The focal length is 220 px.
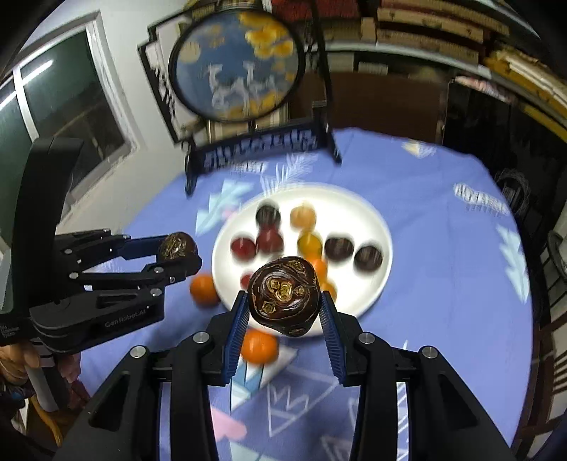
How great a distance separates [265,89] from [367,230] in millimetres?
373

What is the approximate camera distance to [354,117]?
985mm

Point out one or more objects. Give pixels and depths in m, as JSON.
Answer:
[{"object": "round painted screen", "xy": [236, 67], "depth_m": 0.354}, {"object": "lumpy dark fruit", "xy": [282, 296], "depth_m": 0.107}]

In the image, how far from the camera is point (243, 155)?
52.9 cm

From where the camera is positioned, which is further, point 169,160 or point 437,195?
point 169,160

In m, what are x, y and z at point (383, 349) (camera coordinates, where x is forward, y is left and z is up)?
(0.066, -0.036, -0.039)

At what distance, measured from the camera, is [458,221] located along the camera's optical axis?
0.30 m

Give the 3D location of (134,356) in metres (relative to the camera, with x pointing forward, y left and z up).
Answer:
(0.057, 0.055, -0.042)

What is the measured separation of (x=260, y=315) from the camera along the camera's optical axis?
0.346ft

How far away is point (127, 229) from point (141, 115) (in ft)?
3.33

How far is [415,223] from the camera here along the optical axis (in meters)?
0.32

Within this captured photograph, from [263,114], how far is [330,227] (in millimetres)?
317

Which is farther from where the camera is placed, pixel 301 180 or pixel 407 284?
pixel 301 180

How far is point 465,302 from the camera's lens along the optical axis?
0.22 m

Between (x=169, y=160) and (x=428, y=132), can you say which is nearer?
(x=428, y=132)

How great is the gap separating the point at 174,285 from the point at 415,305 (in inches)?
14.50

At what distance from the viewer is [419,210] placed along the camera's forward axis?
339mm

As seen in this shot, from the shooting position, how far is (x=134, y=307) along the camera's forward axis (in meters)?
0.09
